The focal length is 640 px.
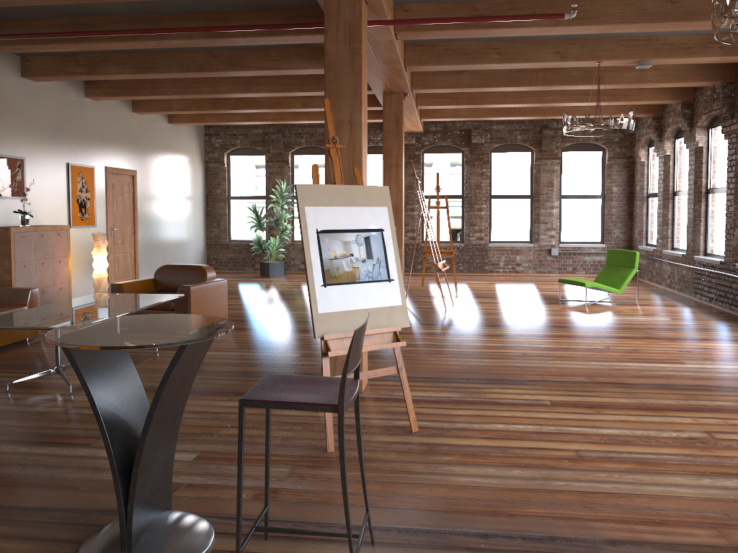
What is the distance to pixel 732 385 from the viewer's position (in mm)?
5100

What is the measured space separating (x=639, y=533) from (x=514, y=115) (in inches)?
388

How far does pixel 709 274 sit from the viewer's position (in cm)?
945

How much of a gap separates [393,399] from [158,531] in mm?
2364

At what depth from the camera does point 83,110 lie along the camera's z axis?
9644mm

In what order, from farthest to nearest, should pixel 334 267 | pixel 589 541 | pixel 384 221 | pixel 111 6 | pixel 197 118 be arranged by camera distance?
pixel 197 118 > pixel 111 6 > pixel 384 221 > pixel 334 267 > pixel 589 541

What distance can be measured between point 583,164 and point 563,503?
11.6 m

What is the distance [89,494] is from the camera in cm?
315

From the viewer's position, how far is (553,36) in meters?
7.29

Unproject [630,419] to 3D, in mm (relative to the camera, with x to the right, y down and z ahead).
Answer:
(1754, 1155, 4274)

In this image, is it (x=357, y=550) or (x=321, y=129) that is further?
(x=321, y=129)

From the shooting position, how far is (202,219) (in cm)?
1439

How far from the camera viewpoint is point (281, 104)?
1081cm

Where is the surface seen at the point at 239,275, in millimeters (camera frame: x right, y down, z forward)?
(-2816, 619, 13899)

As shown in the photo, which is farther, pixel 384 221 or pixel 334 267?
pixel 384 221

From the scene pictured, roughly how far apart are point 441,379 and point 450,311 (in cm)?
362

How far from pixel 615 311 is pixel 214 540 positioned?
7.39 metres

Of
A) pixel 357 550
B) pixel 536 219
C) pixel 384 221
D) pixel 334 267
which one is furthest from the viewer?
pixel 536 219

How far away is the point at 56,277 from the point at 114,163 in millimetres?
2844

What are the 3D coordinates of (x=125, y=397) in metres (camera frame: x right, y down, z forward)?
(-1.02, 0.63, 2.67)

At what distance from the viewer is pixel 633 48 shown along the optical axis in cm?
731

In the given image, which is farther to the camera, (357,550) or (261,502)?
(261,502)

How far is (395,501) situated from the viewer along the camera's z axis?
3071 millimetres
